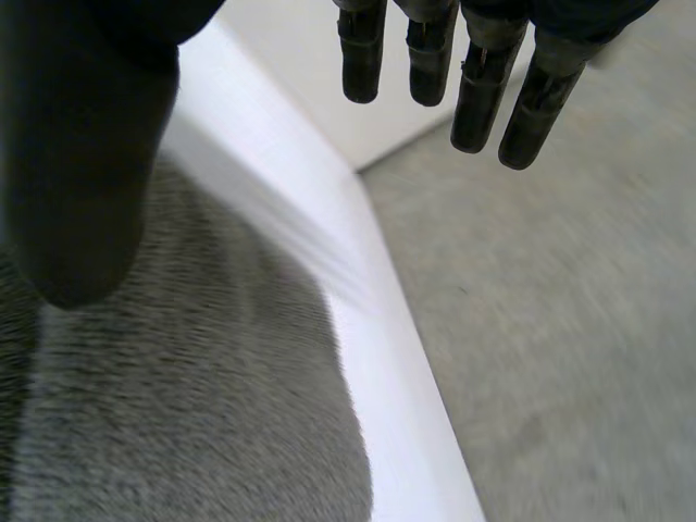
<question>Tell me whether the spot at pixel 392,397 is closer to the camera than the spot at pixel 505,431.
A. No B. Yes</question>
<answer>B.</answer>
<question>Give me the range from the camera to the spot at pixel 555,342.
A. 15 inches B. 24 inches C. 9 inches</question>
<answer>B.</answer>
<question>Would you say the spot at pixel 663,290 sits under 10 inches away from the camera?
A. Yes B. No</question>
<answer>B.</answer>
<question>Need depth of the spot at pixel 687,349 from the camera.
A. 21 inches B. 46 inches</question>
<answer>A.</answer>
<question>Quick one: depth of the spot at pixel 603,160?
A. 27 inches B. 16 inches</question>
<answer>A.</answer>
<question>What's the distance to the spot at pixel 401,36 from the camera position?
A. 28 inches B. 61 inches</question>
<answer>A.</answer>
